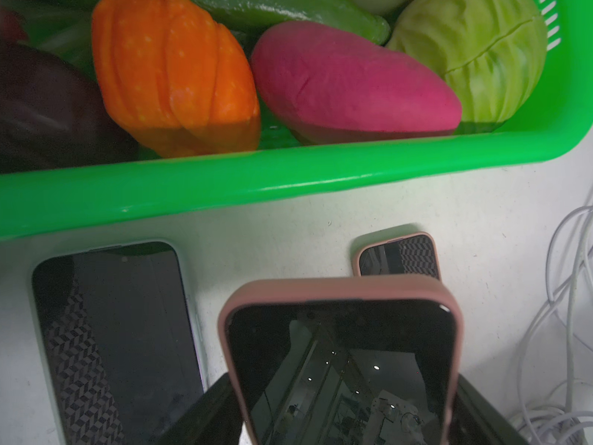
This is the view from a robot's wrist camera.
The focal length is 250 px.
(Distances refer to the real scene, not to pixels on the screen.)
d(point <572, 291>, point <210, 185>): 39.2 cm
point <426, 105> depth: 11.4 cm
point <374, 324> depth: 6.7 cm
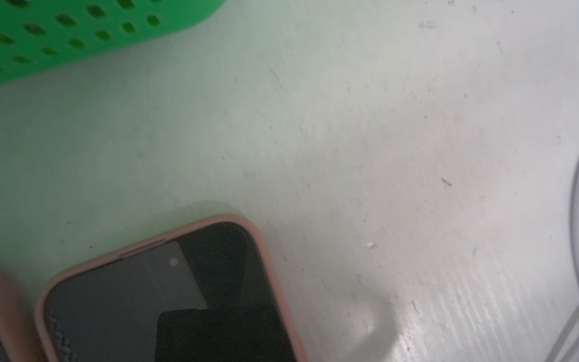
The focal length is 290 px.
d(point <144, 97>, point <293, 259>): 7.9 cm
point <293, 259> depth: 11.2 cm
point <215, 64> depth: 11.4 cm
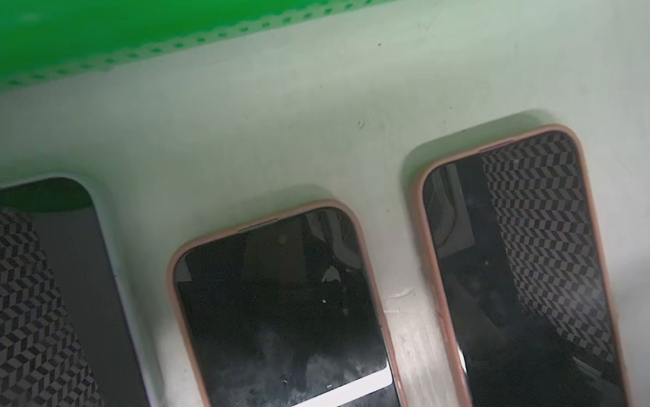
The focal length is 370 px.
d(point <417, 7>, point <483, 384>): 14.9 cm
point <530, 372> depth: 16.8 cm
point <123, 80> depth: 13.0 cm
